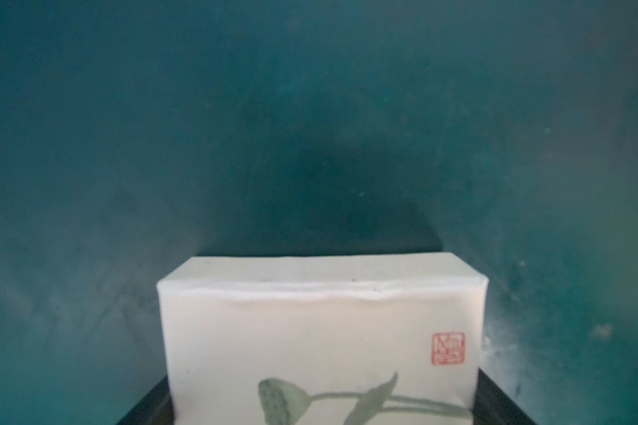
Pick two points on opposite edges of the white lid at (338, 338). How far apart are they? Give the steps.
Real span ~ 8.0 cm
Edge pixels: (163, 338), (481, 338)
Apparent span = 481 - 163 = 318 px
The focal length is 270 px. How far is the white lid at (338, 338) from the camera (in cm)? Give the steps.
Depth = focal length * real span / apparent span = 270 * 8.0 / 318 = 6.8 cm
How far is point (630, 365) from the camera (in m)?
0.099
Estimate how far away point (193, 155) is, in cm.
8.7
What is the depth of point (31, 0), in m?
0.080
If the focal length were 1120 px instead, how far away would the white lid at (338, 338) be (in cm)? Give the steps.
Depth = focal length * real span / apparent span = 1120 * 8.0 / 318 = 28.2 cm
